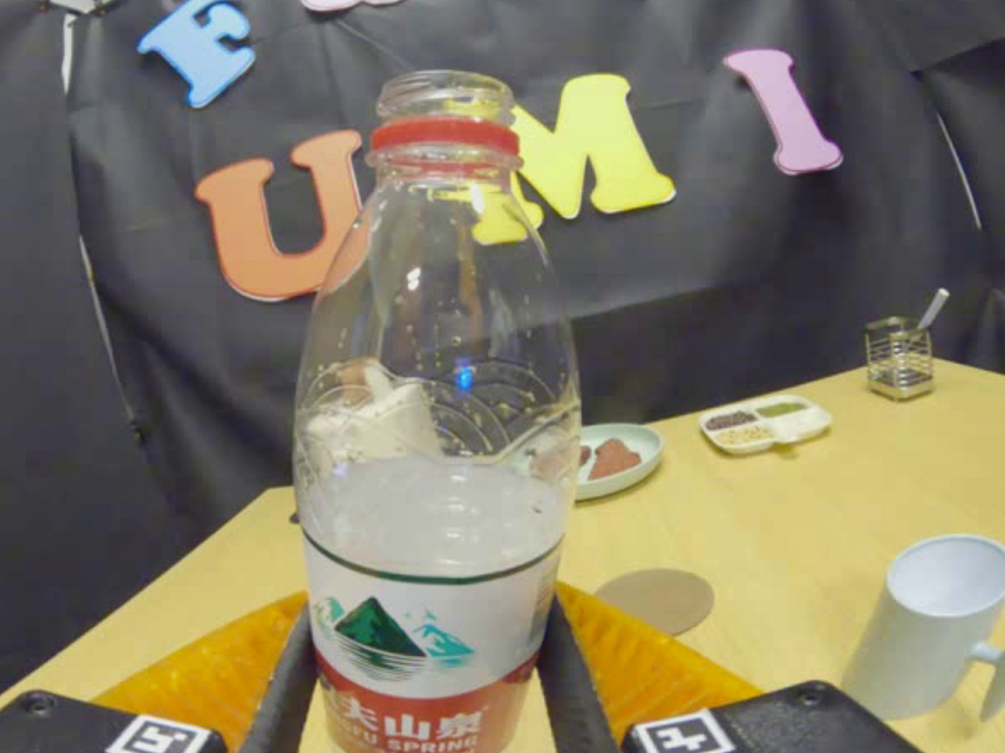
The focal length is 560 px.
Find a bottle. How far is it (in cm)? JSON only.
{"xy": [441, 374], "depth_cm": 9.8}
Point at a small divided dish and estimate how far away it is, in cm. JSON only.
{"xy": [772, 420], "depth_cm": 61.4}
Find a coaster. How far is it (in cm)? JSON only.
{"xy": [658, 595], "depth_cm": 36.5}
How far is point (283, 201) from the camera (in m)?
0.907
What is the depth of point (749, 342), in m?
0.831
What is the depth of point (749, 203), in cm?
79.2
